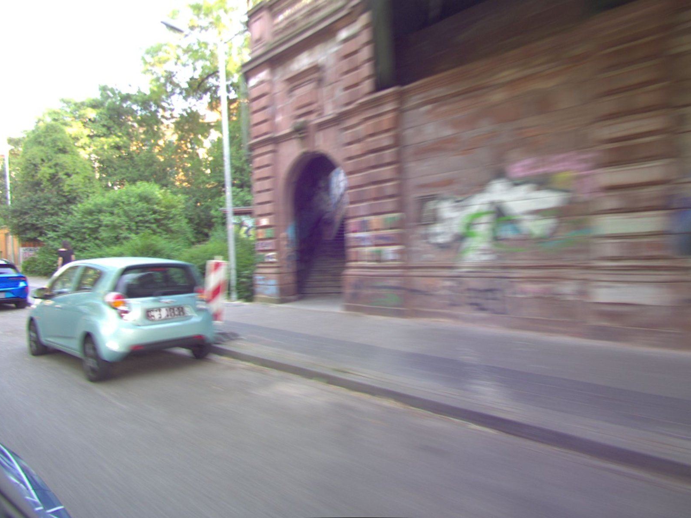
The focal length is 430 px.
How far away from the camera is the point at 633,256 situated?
552cm

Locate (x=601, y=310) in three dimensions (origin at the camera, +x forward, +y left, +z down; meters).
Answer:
(5.79, -3.52, 0.69)

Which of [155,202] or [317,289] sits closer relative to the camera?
[317,289]

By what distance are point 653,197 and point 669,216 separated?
0.99ft

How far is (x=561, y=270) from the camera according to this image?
6.32 metres

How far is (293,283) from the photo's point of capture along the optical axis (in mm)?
11422

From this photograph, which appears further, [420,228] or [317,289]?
[317,289]

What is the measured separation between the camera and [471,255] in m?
7.36

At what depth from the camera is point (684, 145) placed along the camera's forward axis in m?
5.23

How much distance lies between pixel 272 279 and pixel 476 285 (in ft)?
18.9

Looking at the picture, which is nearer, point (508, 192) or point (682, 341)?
point (682, 341)

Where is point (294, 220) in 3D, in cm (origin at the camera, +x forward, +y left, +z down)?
(1169, 137, -101)

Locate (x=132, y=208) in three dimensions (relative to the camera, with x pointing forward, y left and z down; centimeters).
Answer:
(1957, 948, -218)

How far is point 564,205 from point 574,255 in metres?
0.74

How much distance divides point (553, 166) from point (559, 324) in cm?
229

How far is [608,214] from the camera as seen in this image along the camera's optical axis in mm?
5731

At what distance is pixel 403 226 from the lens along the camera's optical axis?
8210 millimetres

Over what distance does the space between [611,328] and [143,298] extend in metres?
6.30

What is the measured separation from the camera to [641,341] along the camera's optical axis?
5.45 metres

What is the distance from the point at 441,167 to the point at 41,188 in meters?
23.0

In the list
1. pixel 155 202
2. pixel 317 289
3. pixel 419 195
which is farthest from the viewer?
pixel 155 202

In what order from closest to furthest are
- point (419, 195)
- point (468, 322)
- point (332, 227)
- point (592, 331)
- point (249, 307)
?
point (592, 331) → point (468, 322) → point (419, 195) → point (249, 307) → point (332, 227)

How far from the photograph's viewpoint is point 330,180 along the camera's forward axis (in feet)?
60.0
